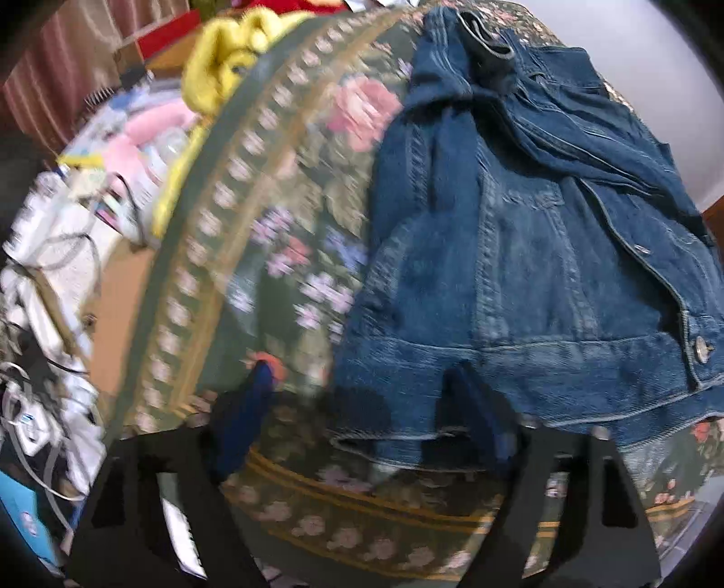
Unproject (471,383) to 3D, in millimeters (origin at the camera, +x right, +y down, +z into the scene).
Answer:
(41, 35, 95)

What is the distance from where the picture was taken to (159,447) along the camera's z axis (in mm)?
53

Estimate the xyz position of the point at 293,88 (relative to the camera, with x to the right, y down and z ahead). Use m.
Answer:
(-0.043, -0.124, 0.133)

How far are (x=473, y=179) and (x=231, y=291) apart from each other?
0.486ft

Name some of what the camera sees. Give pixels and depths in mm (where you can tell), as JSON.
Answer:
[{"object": "yellow cloth", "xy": [226, 59]}, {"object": "jacket", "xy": [521, 272], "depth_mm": 132}]

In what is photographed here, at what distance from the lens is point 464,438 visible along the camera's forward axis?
0.312 feet

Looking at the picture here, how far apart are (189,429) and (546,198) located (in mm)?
253

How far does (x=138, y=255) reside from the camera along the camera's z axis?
0.185 metres

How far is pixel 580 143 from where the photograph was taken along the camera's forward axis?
187 mm

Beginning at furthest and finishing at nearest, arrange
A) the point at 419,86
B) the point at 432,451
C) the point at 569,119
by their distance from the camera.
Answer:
the point at 569,119, the point at 419,86, the point at 432,451

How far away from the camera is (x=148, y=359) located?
0.393 ft

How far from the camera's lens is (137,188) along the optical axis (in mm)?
178

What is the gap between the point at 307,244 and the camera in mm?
145

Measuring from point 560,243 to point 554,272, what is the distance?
0.103 feet

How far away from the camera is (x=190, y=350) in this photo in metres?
0.124

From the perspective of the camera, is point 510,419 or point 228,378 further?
point 228,378

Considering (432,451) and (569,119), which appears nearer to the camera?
(432,451)

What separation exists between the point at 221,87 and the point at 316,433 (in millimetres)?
215
